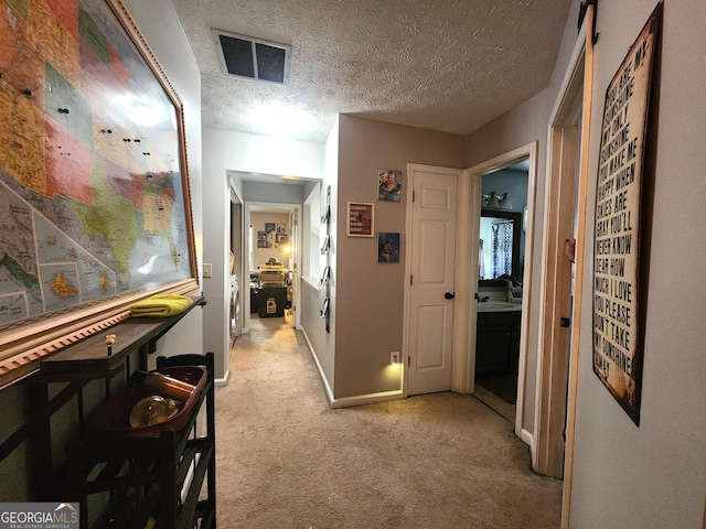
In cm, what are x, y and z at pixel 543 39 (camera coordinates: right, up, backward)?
(100, 119, -138)

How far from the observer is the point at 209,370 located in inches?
40.7

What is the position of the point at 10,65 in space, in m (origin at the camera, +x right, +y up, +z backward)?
(-0.57, 0.33, -0.44)

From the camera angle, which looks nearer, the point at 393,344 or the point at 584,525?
the point at 584,525

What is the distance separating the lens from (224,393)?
243cm

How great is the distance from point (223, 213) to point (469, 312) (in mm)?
2530

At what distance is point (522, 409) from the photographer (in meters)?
1.88

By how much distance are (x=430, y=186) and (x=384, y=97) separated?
86 centimetres

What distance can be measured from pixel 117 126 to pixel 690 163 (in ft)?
4.18

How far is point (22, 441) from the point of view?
1.66ft

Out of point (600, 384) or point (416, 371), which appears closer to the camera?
point (600, 384)

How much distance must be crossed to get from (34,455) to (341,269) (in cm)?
180

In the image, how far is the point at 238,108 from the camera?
2090mm

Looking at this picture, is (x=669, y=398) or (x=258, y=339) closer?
(x=669, y=398)

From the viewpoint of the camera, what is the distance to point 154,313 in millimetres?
753

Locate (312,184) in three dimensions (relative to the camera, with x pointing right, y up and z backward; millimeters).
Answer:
(-520, 1034, -3404)

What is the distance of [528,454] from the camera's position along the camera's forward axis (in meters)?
1.75

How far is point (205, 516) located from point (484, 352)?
2.62 m

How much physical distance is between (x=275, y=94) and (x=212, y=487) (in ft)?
7.50

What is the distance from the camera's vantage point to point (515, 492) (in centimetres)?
148

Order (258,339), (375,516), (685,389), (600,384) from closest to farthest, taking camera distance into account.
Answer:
(685,389) → (600,384) → (375,516) → (258,339)

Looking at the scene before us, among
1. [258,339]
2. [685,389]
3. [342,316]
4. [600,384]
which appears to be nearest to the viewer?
[685,389]

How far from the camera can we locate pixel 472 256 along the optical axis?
248 cm
